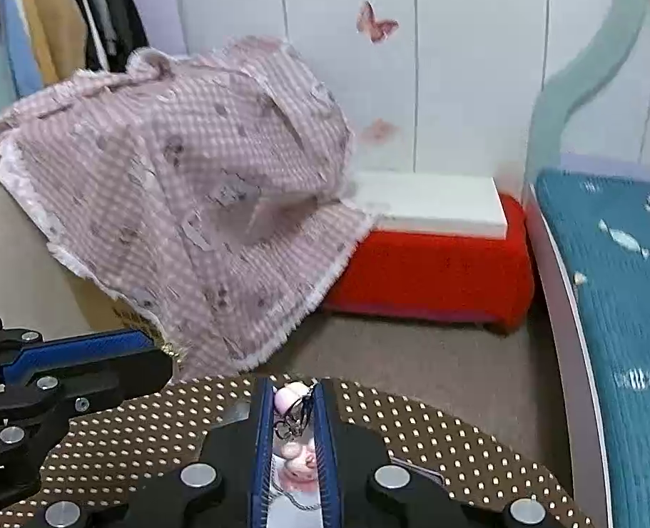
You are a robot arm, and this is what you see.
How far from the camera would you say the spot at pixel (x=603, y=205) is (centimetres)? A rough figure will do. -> The depth is 111 centimetres.
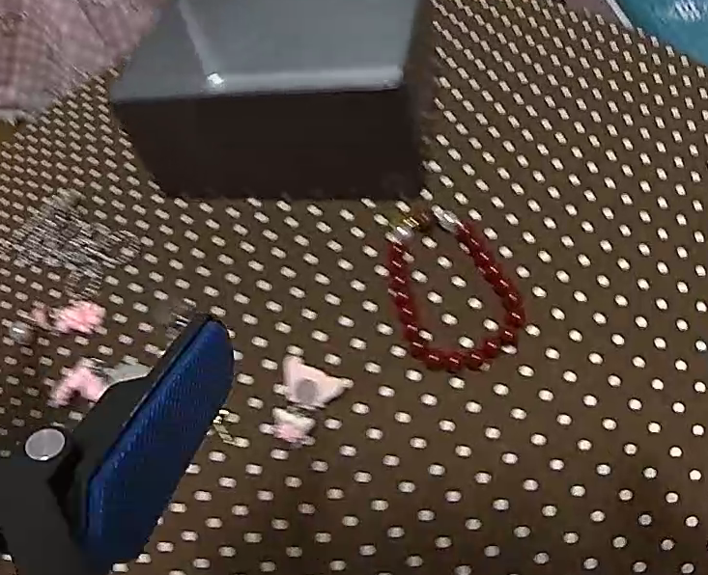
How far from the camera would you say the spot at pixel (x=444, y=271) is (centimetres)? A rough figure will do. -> The depth is 25 centimetres.
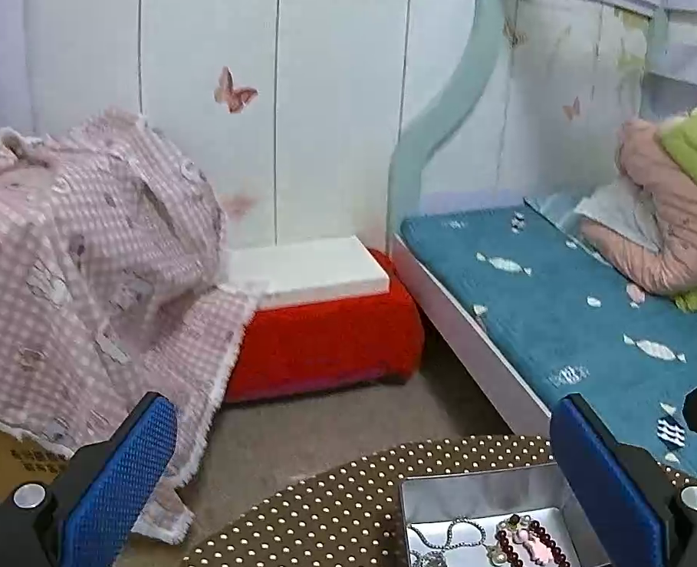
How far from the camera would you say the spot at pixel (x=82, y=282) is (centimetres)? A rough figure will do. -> The depth is 64 centimetres.
